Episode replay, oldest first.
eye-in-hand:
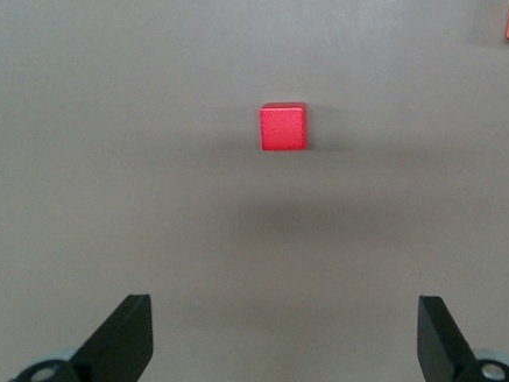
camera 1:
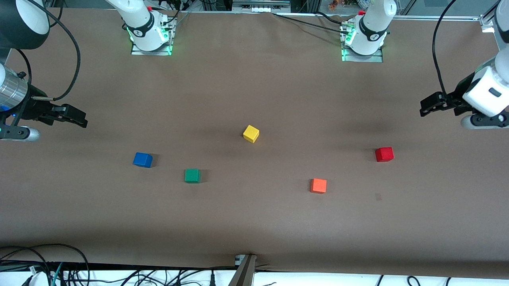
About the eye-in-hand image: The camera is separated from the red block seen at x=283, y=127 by 500 millimetres.
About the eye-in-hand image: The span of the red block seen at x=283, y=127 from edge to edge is 53 millimetres.
